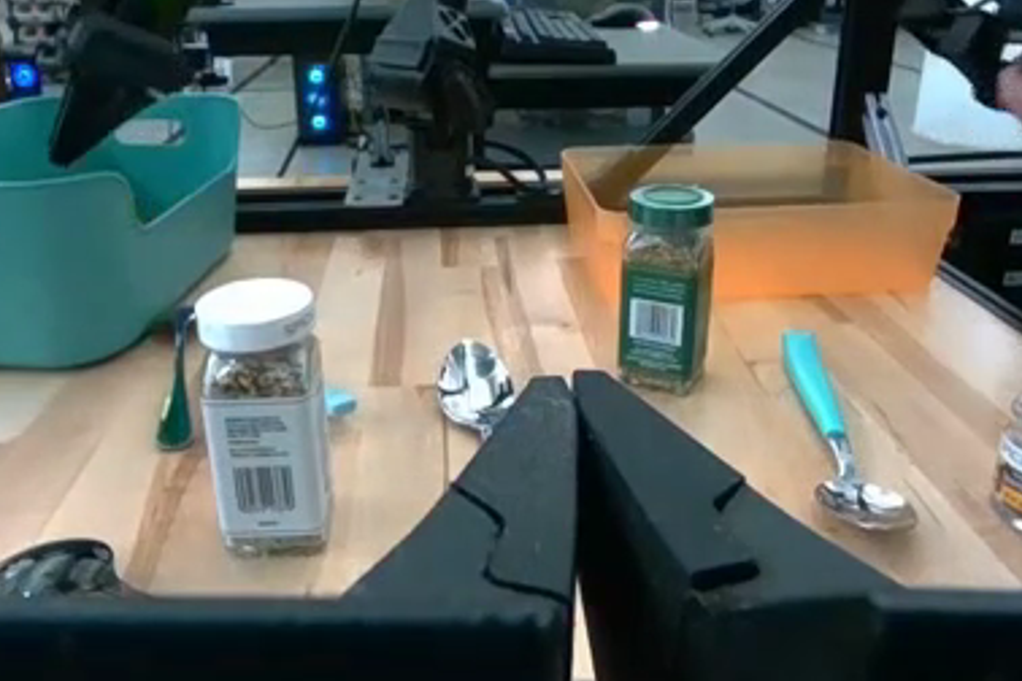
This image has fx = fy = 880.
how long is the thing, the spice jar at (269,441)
About 0.110 m.
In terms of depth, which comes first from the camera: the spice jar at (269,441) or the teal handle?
The spice jar.
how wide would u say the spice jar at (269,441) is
About 0.044 m.
